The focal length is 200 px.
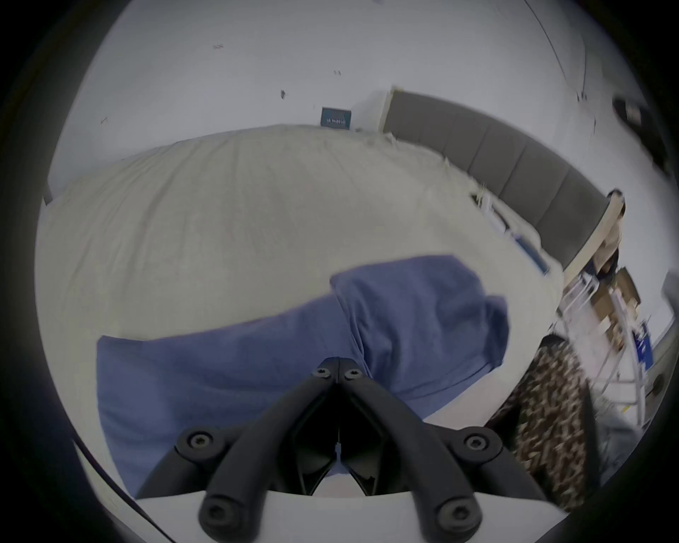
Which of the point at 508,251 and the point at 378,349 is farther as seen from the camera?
the point at 508,251

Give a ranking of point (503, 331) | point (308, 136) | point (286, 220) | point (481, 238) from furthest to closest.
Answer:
point (308, 136), point (481, 238), point (286, 220), point (503, 331)

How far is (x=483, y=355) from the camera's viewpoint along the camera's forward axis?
0.593 ft

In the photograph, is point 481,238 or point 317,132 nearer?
point 481,238

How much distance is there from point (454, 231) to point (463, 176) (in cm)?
41.1

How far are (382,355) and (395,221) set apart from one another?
9.34 inches

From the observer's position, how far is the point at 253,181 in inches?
13.01

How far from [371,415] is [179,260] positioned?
248mm

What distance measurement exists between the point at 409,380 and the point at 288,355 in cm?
10.6

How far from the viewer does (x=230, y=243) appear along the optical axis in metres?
0.22

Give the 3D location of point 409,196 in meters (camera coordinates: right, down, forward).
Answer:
(0.152, -0.167, 0.404)

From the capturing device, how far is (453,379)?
0.529ft

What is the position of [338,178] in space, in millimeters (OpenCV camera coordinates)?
(-3, -197, 393)

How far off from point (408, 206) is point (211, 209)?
0.36 metres

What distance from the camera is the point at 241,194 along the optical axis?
0.29m

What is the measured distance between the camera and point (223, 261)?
0.667 feet

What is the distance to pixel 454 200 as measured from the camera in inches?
17.63

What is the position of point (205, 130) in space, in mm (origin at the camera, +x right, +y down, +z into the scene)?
(-659, -695, 668)

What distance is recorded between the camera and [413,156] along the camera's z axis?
65.9cm

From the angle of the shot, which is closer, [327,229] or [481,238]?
[327,229]

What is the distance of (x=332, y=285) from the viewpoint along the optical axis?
212mm

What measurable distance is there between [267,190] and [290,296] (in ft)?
0.72

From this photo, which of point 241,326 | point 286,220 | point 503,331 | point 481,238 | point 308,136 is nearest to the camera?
point 241,326
